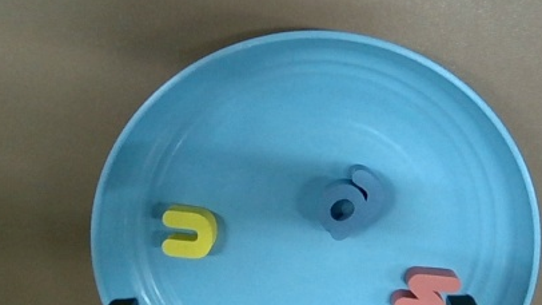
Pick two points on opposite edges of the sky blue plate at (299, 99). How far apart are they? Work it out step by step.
True size ≈ 19.4 cm
Edge pixels: (91, 232), (539, 232)
Apparent size = 539 − 91 = 448 px
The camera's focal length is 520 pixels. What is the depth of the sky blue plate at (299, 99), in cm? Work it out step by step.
Distance = focal length × true size ÷ apparent size = 520 × 19.4 ÷ 448 = 22.5 cm
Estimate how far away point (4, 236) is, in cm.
25.2
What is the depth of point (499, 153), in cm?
22.4
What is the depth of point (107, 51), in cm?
23.4
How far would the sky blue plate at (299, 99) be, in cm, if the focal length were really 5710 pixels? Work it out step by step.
Distance = focal length × true size ÷ apparent size = 5710 × 19.4 ÷ 448 = 247.3 cm
